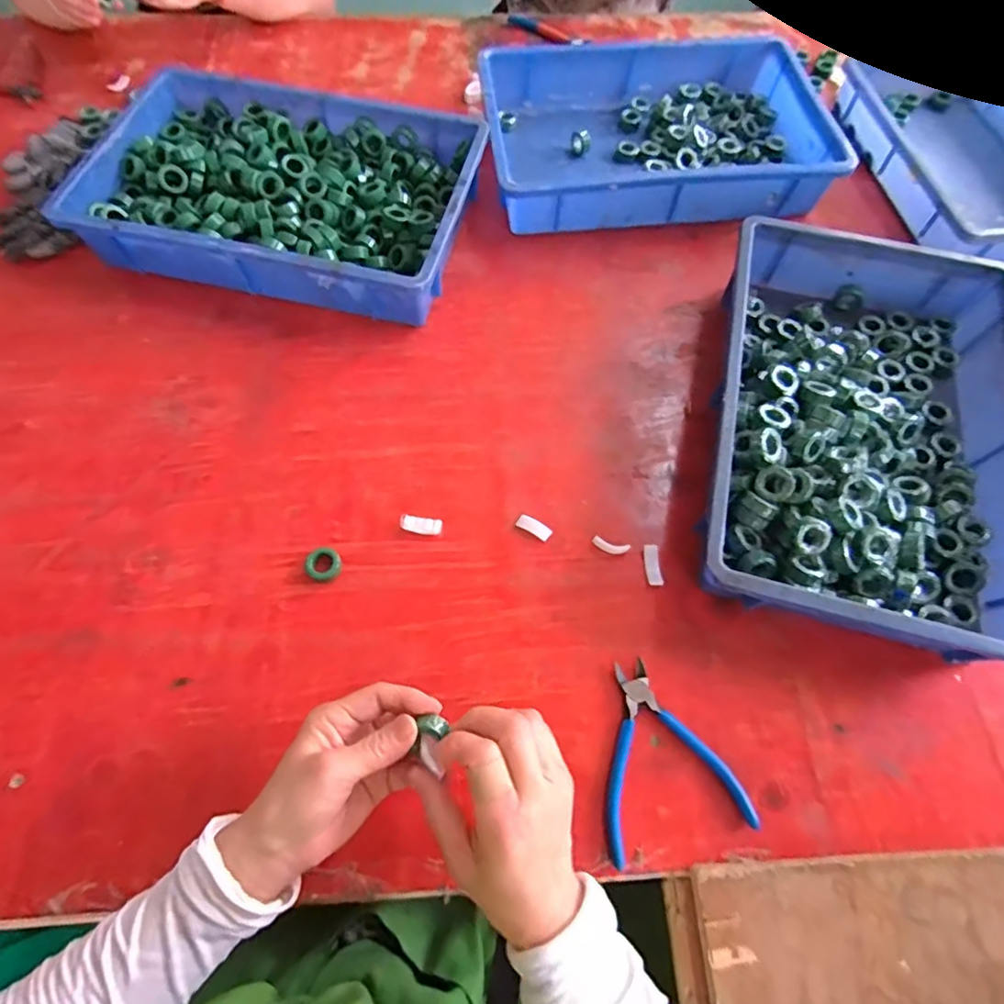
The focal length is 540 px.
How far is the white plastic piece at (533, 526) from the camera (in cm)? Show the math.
Opposite edges: (517, 518), (550, 537)
Physical size across the view ≈ 3.7 cm
Apparent size = sqrt((550 - 517)^2 + (537 - 518)^2) = 38 px
Distance from the camera = focal length * physical size / apparent size = 540 * 3.7 / 38 = 52.6 cm
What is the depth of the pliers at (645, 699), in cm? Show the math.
Opposite edges: (618, 664), (618, 871)
Physical size across the view ≈ 17.0 cm
Apparent size = 871 - 664 = 207 px
Distance from the camera = focal length * physical size / apparent size = 540 * 17.0 / 207 = 44.3 cm
